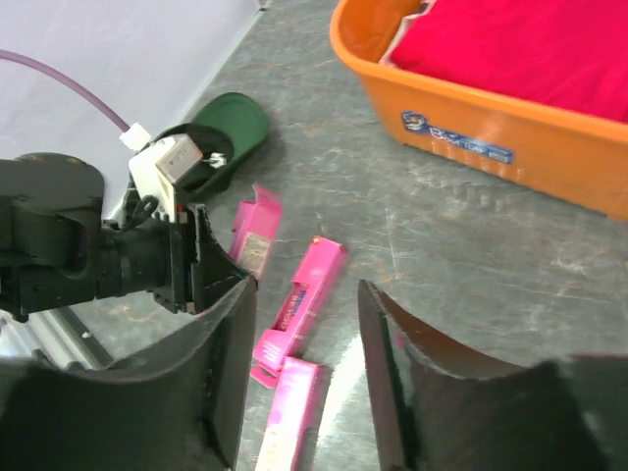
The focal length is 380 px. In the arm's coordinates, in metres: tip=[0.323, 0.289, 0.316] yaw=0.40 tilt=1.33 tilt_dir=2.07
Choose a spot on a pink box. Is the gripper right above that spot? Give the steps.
Pink box: pixel (315, 277)
Spot straight below the gripper: (413, 369)
Gap right in the picture ≈ -0.094 m
Gap up in the picture ≈ 0.102 m
Picture right, in the arm's axes = (cos(yaw), sin(yaw)) = (cos(0.40), sin(0.40)) = (0.921, 0.389)
Picture up, in the arm's axes = (-sin(yaw), cos(yaw)) = (-0.389, 0.921)
Move = gap right × picture right + gap up × picture up = -0.094 × (0.921, 0.389) + 0.102 × (-0.389, 0.921) = (-0.126, 0.057) m
New position = tip + move = (0.323, 0.289) + (-0.126, 0.057) = (0.197, 0.346) m
Length of the move = √((-0.126)² + 0.057²) = 0.138 m
Lined up (within 0.02 m)? 0.138 ≥ 0.02, so no
